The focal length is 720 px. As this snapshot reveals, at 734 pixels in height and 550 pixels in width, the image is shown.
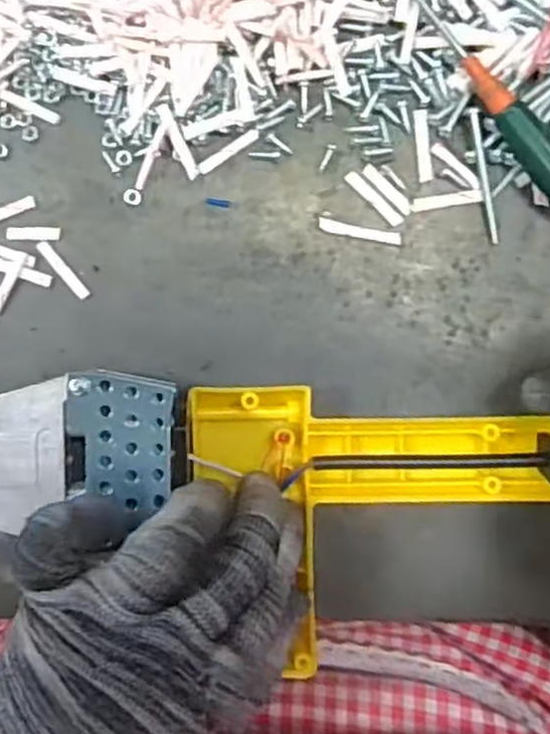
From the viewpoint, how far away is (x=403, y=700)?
13.31 inches

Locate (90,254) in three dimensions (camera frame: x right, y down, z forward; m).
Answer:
(-0.083, -0.051, 0.307)

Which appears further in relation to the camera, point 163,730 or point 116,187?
point 116,187

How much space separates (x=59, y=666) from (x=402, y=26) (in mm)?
282

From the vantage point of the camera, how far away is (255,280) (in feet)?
1.025

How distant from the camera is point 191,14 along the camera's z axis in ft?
0.946

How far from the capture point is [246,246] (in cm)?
31.1

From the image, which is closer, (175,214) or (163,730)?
(163,730)

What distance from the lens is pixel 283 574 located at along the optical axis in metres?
0.277

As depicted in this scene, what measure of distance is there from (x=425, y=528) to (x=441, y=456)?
0.045 meters

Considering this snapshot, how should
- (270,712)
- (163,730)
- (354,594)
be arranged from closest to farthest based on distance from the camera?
(163,730)
(270,712)
(354,594)

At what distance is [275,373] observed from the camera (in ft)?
1.036

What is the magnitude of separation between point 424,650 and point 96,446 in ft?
0.654

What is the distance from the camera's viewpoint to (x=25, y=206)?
0.304 m

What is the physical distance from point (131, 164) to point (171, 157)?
1.8cm

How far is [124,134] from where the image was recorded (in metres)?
0.301

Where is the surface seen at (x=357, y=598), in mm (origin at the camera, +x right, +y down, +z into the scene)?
(34, 101, 331)

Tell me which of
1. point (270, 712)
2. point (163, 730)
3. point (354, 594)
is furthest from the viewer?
point (354, 594)

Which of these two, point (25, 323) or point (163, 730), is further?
point (25, 323)

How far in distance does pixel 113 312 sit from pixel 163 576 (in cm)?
12.8

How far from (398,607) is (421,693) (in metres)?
0.041

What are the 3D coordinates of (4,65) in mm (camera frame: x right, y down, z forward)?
(-121, -135, 298)

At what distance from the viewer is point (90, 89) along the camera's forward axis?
0.299m
